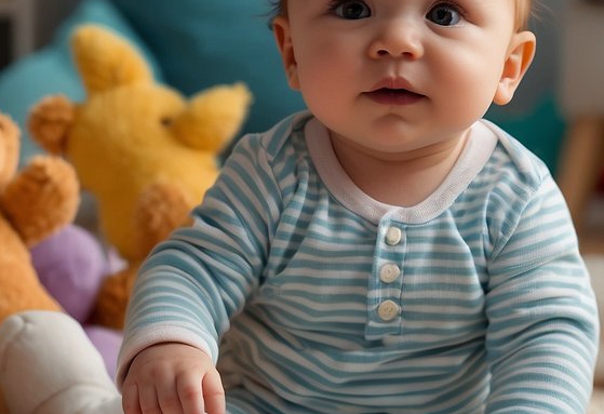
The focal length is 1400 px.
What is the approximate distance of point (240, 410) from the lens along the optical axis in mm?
890

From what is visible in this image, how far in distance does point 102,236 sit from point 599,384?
21.1 inches

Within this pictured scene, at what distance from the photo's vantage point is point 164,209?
46.6 inches

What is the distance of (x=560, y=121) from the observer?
260 centimetres

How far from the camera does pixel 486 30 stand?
86 cm

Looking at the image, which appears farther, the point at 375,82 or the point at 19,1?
the point at 19,1

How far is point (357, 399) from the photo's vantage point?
889 millimetres

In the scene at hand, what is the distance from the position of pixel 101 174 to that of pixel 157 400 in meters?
0.62

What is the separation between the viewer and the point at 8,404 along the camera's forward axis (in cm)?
99

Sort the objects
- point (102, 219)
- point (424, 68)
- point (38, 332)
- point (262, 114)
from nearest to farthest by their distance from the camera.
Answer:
1. point (424, 68)
2. point (38, 332)
3. point (102, 219)
4. point (262, 114)

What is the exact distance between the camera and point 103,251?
4.37 feet

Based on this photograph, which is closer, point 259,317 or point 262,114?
point 259,317

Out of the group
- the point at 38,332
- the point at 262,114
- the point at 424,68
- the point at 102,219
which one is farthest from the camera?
the point at 262,114

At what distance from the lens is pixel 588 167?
223 cm

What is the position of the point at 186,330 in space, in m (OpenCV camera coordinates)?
(-0.07, 0.07, 0.82)

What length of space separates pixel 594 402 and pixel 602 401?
11mm

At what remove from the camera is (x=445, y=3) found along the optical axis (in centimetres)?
86

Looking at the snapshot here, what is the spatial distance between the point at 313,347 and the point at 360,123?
0.49ft

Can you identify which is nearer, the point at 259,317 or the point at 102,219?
the point at 259,317

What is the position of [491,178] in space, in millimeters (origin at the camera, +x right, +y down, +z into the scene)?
(121, -18, 900)

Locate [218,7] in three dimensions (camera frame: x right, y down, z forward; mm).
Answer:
(-157, -378, 2655)

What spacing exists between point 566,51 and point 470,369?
4.53ft

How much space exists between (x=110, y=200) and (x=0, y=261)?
1.11 feet
